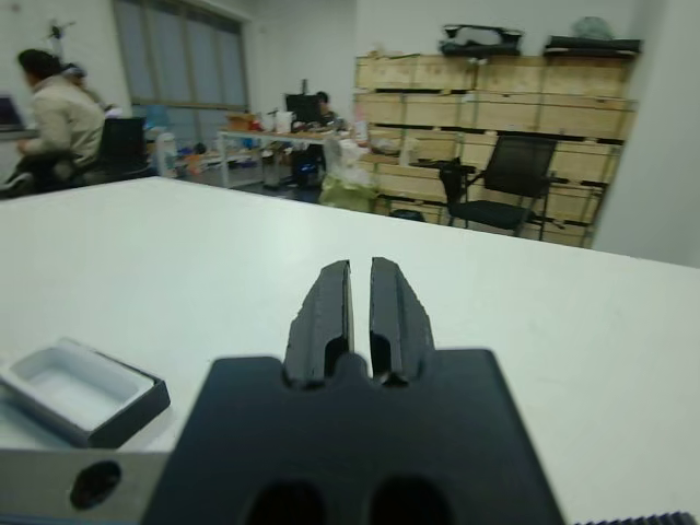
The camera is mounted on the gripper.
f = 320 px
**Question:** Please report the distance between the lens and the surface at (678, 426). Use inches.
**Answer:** 8.7 inches.

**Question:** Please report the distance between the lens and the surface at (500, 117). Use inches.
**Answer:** 94.2 inches.

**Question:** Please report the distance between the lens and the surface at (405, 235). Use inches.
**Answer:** 22.5 inches.

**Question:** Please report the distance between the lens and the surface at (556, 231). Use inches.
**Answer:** 95.5 inches.

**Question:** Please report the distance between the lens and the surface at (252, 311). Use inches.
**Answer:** 12.9 inches.

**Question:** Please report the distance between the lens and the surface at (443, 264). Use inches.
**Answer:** 18.2 inches.

